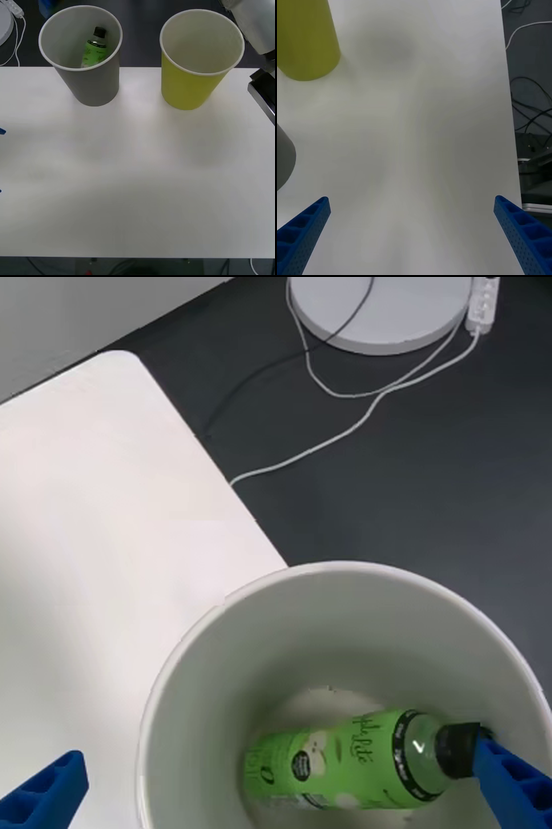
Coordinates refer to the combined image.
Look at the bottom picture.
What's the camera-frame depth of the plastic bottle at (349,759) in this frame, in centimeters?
Its depth is about 31.3 centimeters.
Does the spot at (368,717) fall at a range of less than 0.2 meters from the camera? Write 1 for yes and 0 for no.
0
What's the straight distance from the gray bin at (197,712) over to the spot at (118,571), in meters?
Roughly 0.277 meters.
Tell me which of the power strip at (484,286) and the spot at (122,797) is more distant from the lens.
Looks like the power strip at (484,286).
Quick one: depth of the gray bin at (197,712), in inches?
I'd say 12.5 inches.
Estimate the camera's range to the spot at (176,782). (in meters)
Roughly 0.290 meters from the viewpoint.
